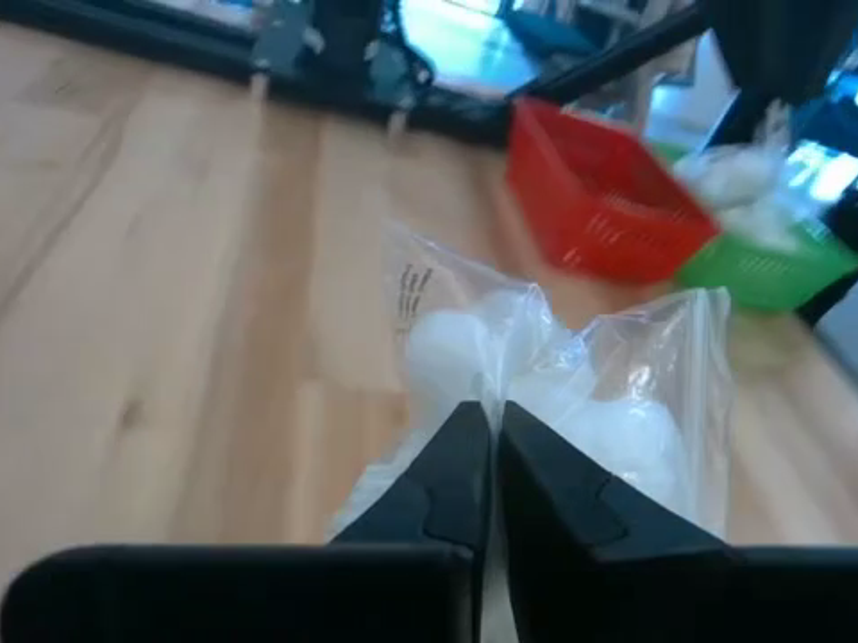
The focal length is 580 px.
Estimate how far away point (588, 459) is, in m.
0.079
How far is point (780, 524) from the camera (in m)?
0.267
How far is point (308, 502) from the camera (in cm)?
20.0
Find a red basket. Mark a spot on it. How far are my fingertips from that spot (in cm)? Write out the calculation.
Where the fingertips would meet: pixel (495, 428), depth ≈ 11.0 cm
Red basket: pixel (619, 224), depth ≈ 35.8 cm
Forward = object depth - fingertip depth = 35.8 - 11.0 = 24.8 cm
Right of the fingertips ≈ 10.0 cm
Down from the fingertips ≈ -8.3 cm
Straight-line distance = sqrt(forward^2 + right^2 + down^2) = sqrt(24.8^2 + 10.0^2 + (-8.3)^2) = 28.0 cm
